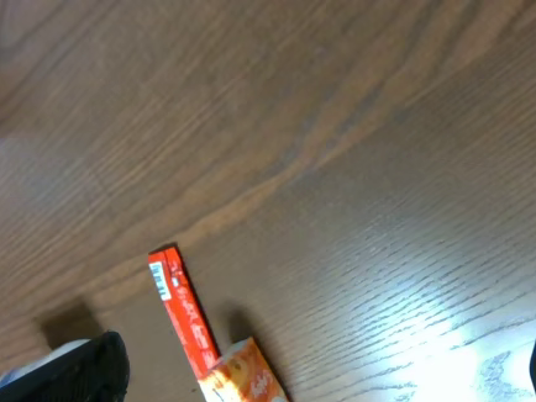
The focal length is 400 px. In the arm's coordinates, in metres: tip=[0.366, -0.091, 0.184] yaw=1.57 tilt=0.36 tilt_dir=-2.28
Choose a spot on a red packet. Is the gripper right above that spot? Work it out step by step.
Red packet: pixel (173, 285)
Where the gripper would land: (402, 218)
Gap right in the image ≈ -0.186 m
Gap up in the image ≈ -0.067 m
Image right, in the arm's axes = (cos(yaw), sin(yaw)) = (cos(1.57), sin(1.57)) = (0.001, 1.000)
Image up, in the arm's axes = (-sin(yaw), cos(yaw)) = (-1.000, 0.001)
Move = gap right × image right + gap up × image up = -0.186 × (0.001, 1.000) + (-0.067) × (-1.000, 0.001) = (0.067, -0.186) m
Target = tip + move = (0.366, -0.091) + (0.067, -0.186) = (0.433, -0.277) m
Distance to move = √(0.067² + (-0.186)²) = 0.198 m
Lined up (within 0.02 m)? 0.198 ≥ 0.02, so no
